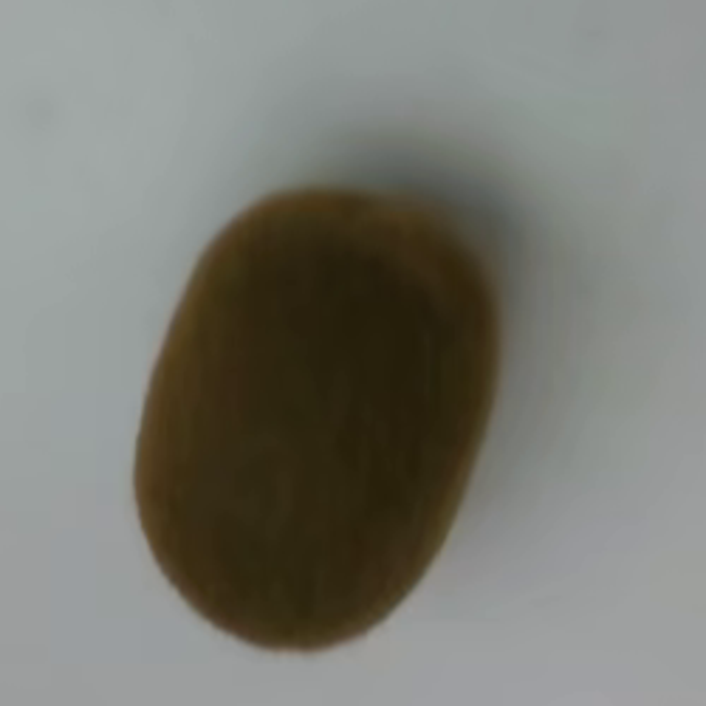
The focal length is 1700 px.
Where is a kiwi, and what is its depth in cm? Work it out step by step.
Location: (317, 416)
Edges: (158, 362), (472, 466)
Apparent size = √((472 - 158)² + (466 - 362)²) = 331 px
Real size ≈ 5.1 cm
Distance = focal length × real size / apparent size = 1700 × 5.1 / 331 = 26.2 cm
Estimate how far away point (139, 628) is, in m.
0.322
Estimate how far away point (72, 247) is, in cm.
30.8
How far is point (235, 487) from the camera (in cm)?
25.1
